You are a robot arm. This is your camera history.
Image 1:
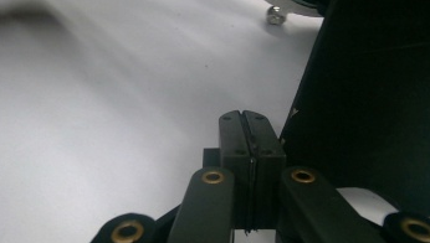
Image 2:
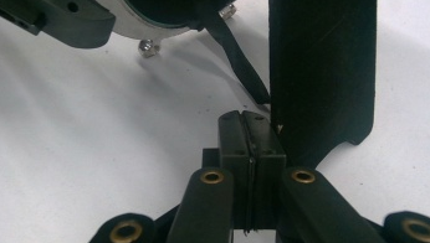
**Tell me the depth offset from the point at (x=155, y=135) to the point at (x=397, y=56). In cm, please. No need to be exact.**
4 cm

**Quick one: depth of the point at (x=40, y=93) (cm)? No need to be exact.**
14 cm

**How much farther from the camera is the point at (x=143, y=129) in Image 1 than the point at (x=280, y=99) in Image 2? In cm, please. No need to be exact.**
4 cm

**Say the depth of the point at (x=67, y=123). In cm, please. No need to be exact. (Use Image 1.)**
13 cm

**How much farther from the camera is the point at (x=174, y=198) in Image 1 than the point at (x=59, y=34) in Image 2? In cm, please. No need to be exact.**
2 cm

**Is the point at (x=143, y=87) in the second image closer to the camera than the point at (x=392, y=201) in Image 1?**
no

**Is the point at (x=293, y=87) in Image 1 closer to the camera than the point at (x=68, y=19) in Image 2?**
no

